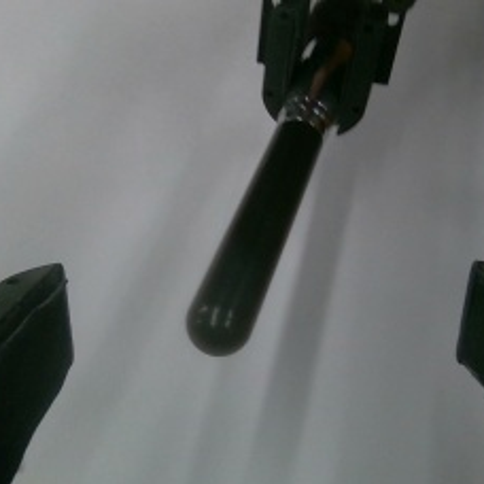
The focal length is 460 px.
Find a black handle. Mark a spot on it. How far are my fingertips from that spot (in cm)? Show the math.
Where the fingertips would meet: at (258, 285), depth ≈ 11.4 cm
Black handle: at (226, 304), depth ≈ 10.6 cm
Forward = object depth - fingertip depth = 10.6 - 11.4 = -0.8 cm
Right of the fingertips ≈ -0.8 cm
Down from the fingertips ≈ 0.4 cm
Distance = sqrt(forward^2 + right^2 + down^2) = sqrt((-0.8)^2 + (-0.8)^2 + 0.4^2) = 1.2 cm
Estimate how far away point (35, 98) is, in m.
0.27
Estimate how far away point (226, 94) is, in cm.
26.7
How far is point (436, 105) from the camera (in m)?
0.26
